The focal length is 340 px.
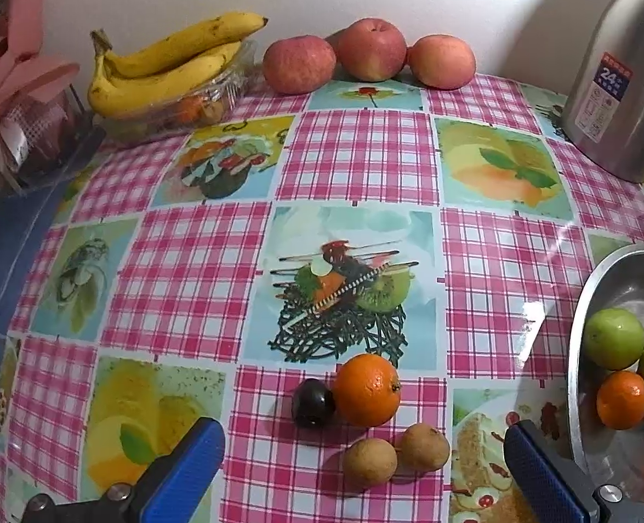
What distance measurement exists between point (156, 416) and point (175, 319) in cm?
6.6

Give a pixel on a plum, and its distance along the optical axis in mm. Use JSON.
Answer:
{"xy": [312, 403], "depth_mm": 153}

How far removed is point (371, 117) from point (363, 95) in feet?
0.17

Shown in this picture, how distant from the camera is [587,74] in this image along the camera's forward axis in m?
0.22

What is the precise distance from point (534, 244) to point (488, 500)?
17.6 centimetres

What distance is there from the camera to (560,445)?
0.14 metres

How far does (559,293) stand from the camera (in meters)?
0.19

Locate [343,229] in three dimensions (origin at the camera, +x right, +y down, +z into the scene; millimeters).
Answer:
(15, -22, 232)

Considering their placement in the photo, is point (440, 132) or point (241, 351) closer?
point (241, 351)

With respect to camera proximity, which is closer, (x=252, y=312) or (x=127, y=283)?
(x=252, y=312)

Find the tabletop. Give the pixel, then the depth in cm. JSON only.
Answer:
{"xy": [190, 276], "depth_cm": 23.0}

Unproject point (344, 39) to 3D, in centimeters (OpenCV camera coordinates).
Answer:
(1.6, -25.0, 31.6)

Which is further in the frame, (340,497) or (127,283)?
(127,283)

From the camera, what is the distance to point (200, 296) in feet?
0.72

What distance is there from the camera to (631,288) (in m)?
0.17

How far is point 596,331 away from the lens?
14.1 cm

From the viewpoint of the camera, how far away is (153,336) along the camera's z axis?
20.8 centimetres

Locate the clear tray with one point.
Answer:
[180, 107]

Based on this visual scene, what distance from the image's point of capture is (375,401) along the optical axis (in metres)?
0.14

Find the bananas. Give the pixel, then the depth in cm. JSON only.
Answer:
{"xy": [163, 66], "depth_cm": 31.2}

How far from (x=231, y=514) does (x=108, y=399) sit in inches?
4.67
